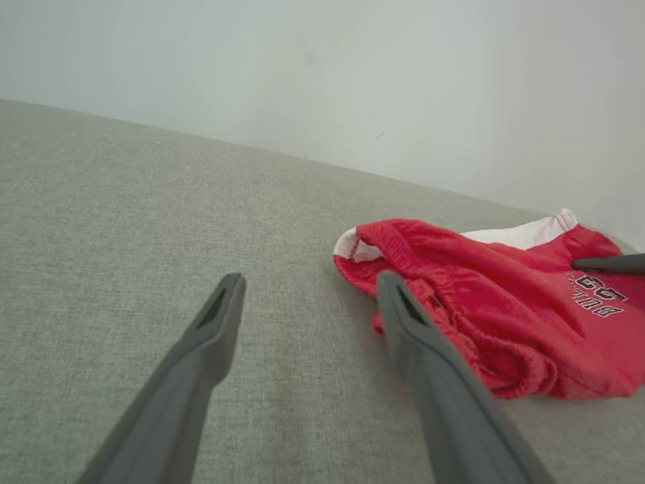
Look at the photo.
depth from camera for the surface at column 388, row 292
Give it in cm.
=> approximately 9.3 cm
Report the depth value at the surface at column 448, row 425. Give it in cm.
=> approximately 6.3 cm
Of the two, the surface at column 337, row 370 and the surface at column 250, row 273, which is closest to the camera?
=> the surface at column 337, row 370
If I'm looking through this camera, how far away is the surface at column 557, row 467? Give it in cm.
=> approximately 16.9 cm
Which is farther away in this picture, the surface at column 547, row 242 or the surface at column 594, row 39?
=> the surface at column 594, row 39
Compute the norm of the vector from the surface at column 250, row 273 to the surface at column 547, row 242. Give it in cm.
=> approximately 30.1 cm
